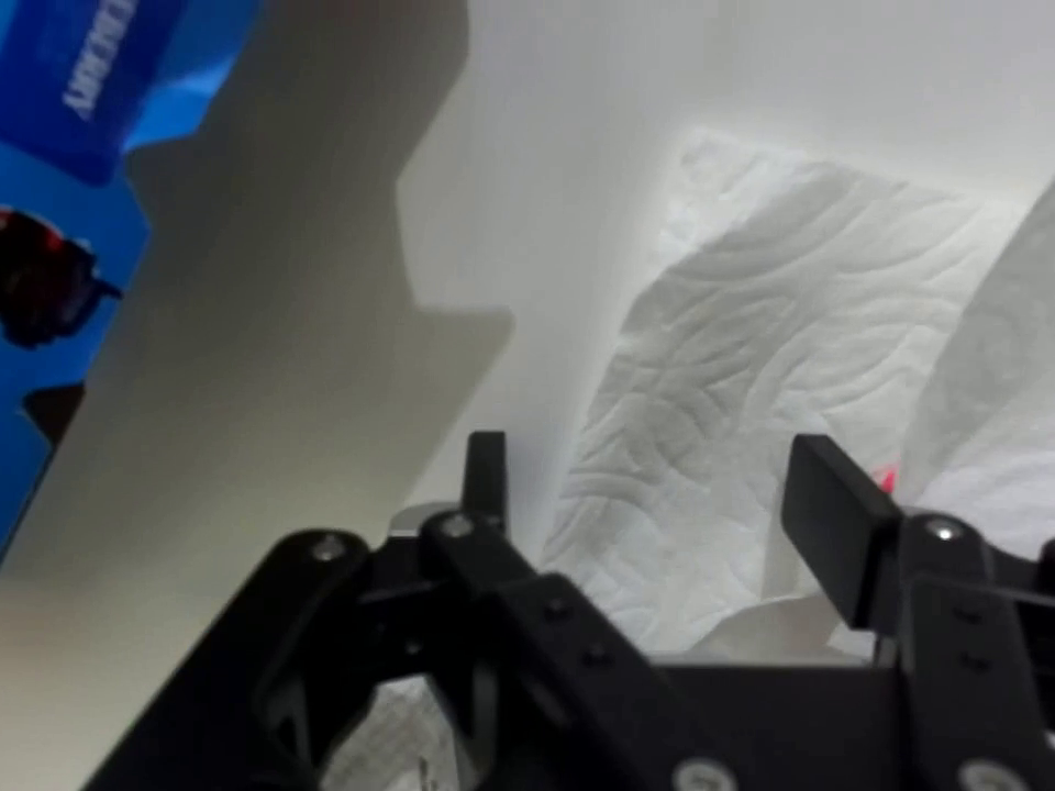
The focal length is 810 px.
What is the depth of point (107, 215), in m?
0.107
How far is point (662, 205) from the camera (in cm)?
15.6
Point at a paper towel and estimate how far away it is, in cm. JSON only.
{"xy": [792, 322], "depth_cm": 16.7}
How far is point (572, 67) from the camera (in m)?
0.144
